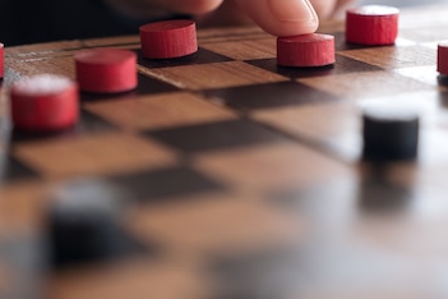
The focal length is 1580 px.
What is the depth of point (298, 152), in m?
0.46
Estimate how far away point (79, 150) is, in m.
0.47
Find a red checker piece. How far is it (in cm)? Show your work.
Location: (44, 102)
Endpoints: (12, 106), (77, 100)
Size in the image = sqrt((77 - 12)**2 + (106 - 100)**2) = 65 px
Physical size ~ 2.0 cm
Distance = focal length * physical size / size in the image = 1580 * 2.0 / 65 = 48.6 cm
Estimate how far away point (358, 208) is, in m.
0.42
